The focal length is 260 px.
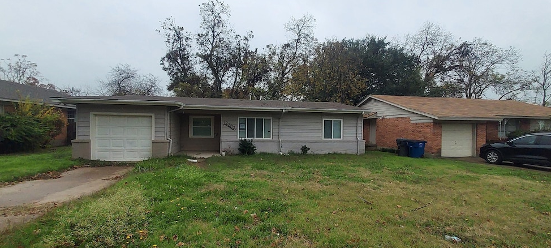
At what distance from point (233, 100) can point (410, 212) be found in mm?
11704

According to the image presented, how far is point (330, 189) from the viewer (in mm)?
6159

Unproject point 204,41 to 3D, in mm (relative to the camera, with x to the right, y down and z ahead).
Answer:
(-7190, -8356, 26045)

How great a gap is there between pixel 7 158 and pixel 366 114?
1938 centimetres

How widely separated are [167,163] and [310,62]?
17983 mm

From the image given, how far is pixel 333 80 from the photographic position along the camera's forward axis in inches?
886

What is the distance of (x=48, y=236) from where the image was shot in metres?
3.26

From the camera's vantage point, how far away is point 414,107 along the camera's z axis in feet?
48.8

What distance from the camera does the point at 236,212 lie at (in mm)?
4429

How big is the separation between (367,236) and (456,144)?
44.4 ft

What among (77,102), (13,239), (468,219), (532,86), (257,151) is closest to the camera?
(13,239)

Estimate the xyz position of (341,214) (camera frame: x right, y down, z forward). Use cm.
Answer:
(116, 159, 444)

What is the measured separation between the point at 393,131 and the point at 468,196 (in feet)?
35.0

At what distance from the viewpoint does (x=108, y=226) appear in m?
3.47

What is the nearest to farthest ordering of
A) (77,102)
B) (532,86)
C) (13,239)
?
(13,239)
(77,102)
(532,86)

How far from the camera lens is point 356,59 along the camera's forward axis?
24.0m

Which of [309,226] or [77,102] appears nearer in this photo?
[309,226]

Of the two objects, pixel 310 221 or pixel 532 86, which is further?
pixel 532 86

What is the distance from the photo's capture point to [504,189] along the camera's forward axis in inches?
258

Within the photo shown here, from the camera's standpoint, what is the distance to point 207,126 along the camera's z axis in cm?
1401

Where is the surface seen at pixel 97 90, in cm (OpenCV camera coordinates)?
(-2303, -428, 3331)

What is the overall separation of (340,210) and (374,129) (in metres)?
15.0

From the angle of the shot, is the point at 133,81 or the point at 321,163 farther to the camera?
the point at 133,81
